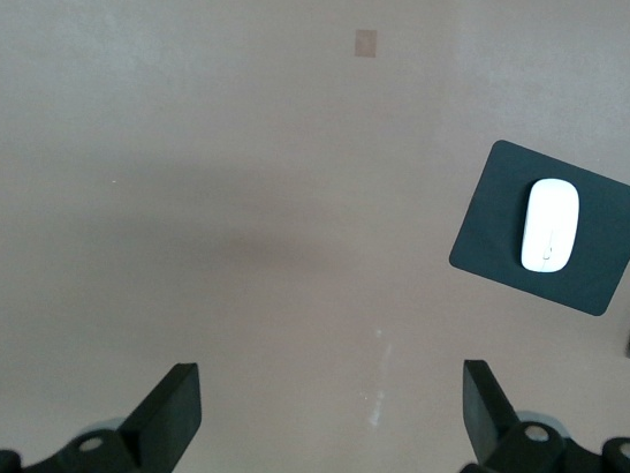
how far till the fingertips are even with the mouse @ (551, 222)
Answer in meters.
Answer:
0.345 meters
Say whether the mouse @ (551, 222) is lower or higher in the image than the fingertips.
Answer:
higher
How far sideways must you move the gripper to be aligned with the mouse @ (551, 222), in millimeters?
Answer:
right by 225 millimeters
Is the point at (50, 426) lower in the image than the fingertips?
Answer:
yes
